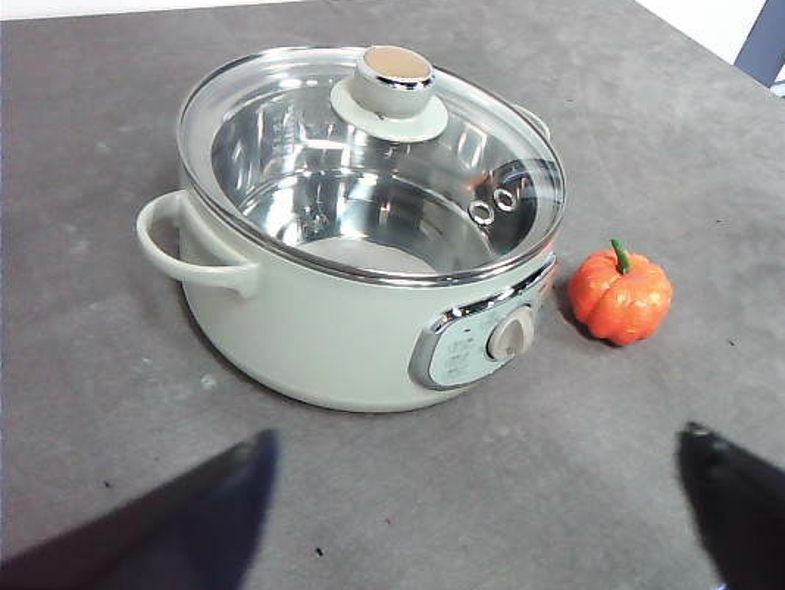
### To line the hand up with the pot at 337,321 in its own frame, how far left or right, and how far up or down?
78 mm left, 60 mm down

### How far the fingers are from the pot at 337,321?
about 244 mm

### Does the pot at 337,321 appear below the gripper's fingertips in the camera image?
no

